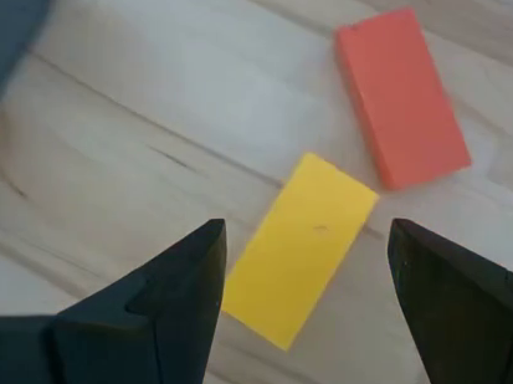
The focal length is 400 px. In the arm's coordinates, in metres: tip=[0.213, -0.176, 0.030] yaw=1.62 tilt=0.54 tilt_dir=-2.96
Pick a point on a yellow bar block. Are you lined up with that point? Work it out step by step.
Yellow bar block: pixel (296, 252)
Where the gripper would land: (308, 236)
Gap right in the picture ≈ -0.004 m
Gap up in the picture ≈ -0.005 m
Picture right, in the arm's axes = (cos(yaw), sin(yaw)) = (cos(1.62), sin(1.62)) = (-0.049, 0.999)
Picture up, in the arm's axes = (-sin(yaw), cos(yaw)) = (-0.999, -0.049)
Move = gap right × picture right + gap up × picture up = -0.004 × (-0.049, 0.999) + (-0.005) × (-0.999, -0.049) = (0.005, -0.004) m
Target = tip + move = (0.213, -0.176) + (0.005, -0.004) = (0.218, -0.180) m
Distance to move = √(0.005² + (-0.004)²) = 0.006 m
Lined up (within 0.02 m)? 0.006 < 0.02, so yes
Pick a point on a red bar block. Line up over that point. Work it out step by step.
Red bar block: pixel (403, 100)
Where the gripper would land: (308, 236)
Gap right in the picture ≈ 0.033 m
Gap up in the picture ≈ 0.047 m
Picture right, in the arm's axes = (cos(yaw), sin(yaw)) = (cos(1.62), sin(1.62)) = (-0.049, 0.999)
Picture up, in the arm's axes = (-sin(yaw), cos(yaw)) = (-0.999, -0.049)
Move = gap right × picture right + gap up × picture up = 0.033 × (-0.049, 0.999) + 0.047 × (-0.999, -0.049) = (-0.049, 0.031) m
Target = tip + move = (0.213, -0.176) + (-0.049, 0.031) = (0.164, -0.145) m
Distance to move = √((-0.049)² + 0.031²) = 0.058 m
Lined up already (within 0.02 m)? 0.058 ≥ 0.02, so no
